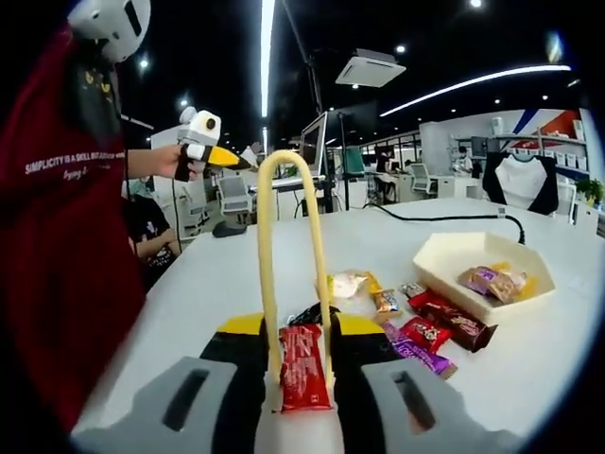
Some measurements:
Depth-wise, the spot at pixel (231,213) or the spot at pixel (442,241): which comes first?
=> spot at pixel (442,241)
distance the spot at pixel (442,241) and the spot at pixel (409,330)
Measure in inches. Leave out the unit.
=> 7.4
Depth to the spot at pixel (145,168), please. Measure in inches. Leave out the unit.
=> 11.3
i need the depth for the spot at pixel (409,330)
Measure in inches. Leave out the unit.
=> 5.0
